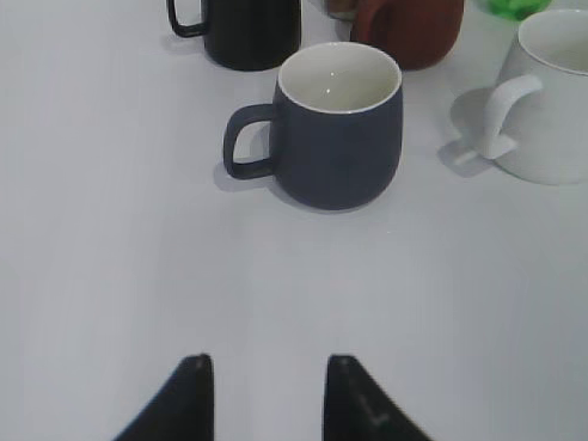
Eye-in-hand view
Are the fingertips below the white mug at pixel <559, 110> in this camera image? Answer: yes
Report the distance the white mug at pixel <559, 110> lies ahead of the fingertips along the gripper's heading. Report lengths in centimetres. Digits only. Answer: 27.6
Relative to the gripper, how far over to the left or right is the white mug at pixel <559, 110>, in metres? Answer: right 0.186
